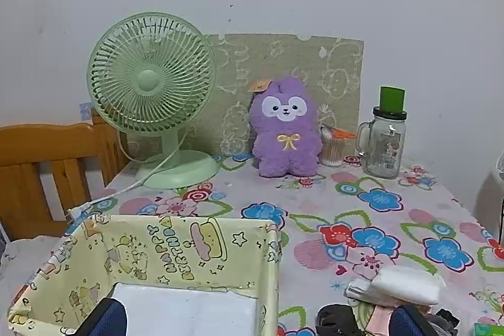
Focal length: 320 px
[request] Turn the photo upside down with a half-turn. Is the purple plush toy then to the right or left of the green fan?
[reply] left
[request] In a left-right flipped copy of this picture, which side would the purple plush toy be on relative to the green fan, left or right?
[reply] left
